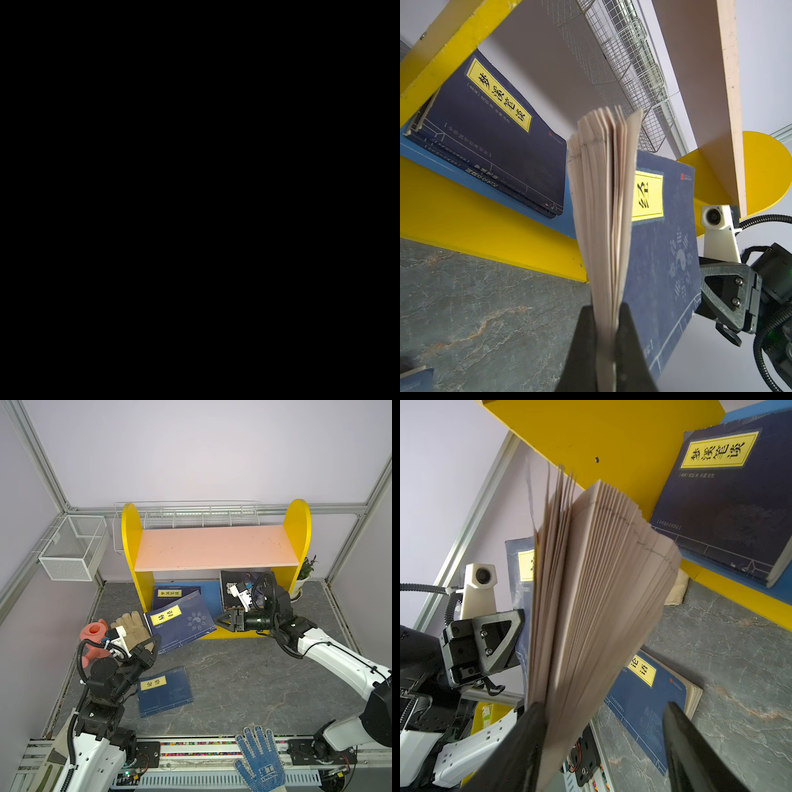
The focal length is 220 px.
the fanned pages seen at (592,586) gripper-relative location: left 0.1 in; up 1.7 in; forward 1.1 in
